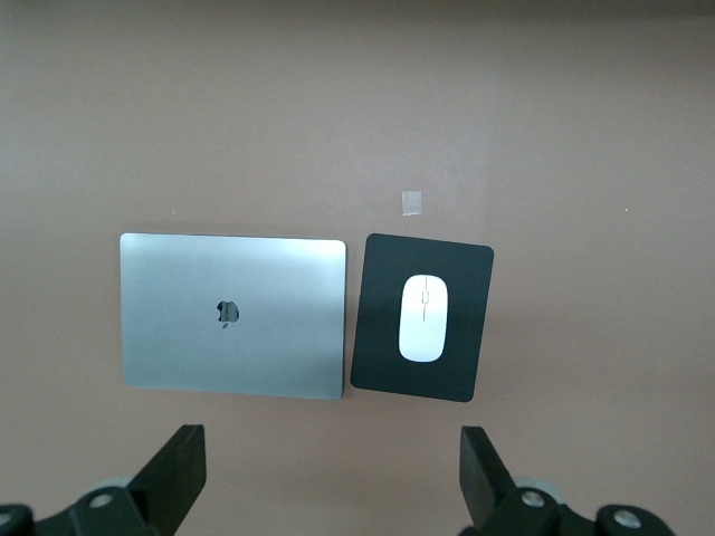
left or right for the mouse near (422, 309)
right
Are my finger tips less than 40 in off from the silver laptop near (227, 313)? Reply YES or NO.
YES
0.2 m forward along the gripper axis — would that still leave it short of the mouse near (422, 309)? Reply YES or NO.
YES
